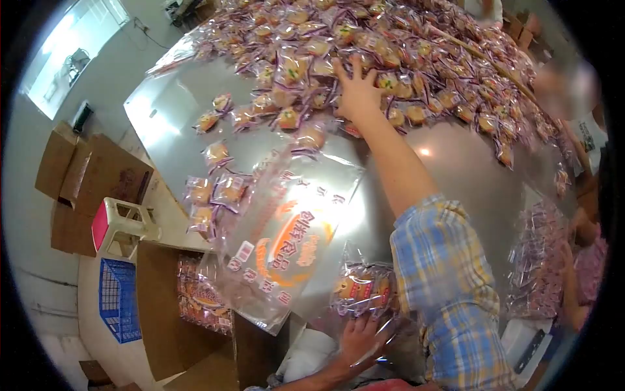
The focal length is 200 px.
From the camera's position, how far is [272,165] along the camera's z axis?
445 millimetres

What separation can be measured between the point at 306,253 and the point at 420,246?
23.0cm

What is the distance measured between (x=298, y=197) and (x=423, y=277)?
28.9cm

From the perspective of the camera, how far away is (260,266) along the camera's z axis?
1.237 feet

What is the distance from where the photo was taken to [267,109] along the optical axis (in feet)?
1.630

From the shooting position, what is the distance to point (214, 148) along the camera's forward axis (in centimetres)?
45.1

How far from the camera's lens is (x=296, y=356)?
15.74 inches

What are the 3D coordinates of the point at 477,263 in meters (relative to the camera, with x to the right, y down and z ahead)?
(0.176, 0.073, 0.144)

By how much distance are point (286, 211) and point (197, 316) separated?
528 mm

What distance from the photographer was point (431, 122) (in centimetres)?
42.5

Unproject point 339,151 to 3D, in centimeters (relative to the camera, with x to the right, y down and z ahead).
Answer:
(7.0, -9.4, 44.3)

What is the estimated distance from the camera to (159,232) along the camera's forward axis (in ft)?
3.662

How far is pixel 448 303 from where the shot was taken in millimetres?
140

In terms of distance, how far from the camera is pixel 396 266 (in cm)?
21.9

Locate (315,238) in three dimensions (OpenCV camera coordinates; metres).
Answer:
(0.013, 0.085, 0.379)
